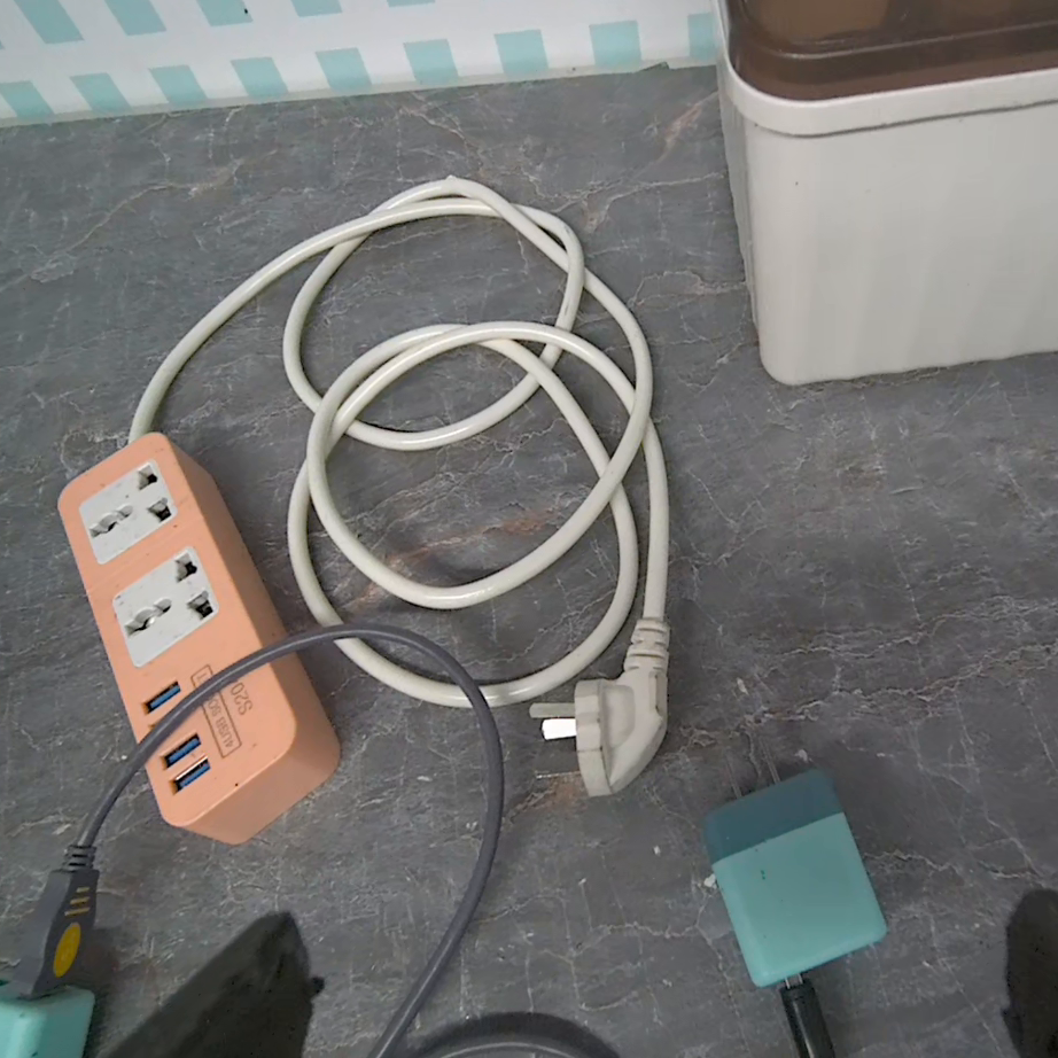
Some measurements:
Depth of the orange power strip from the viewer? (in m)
0.295 m.
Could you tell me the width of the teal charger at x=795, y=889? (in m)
0.041 m.
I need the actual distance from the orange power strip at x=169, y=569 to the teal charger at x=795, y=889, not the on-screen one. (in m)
0.251 m.
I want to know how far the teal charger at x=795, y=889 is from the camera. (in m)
0.221 m.
